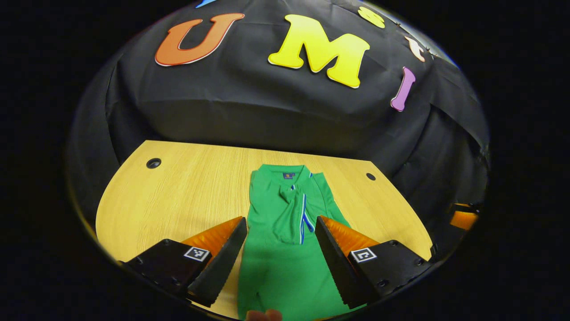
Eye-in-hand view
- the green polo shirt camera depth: 25 cm.
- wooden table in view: Yes.
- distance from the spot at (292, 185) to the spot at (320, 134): 27 cm.
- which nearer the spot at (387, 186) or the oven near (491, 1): Not in view.
